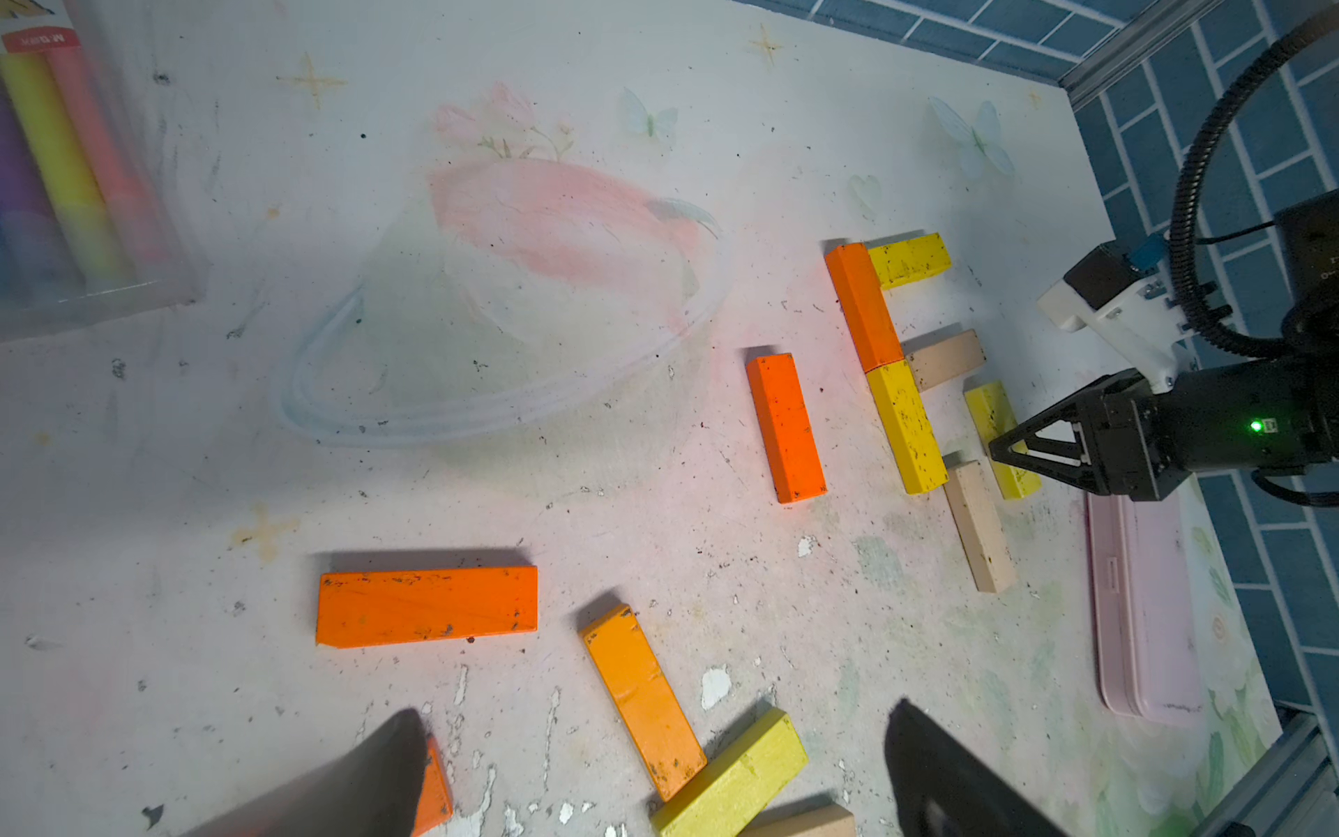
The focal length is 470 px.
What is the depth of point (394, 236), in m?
0.242
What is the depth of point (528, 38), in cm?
29.3
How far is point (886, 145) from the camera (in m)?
0.408
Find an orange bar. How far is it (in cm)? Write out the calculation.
Location: (616, 640)
Endpoints: (603, 617), (686, 782)
Size in pixels = sqrt((686 - 603)^2 + (782 - 617)^2) = 185 px
Actual size: about 8.8 cm
Distance = focal length * actual size / size in pixels = 470 * 8.8 / 185 = 22.4 cm
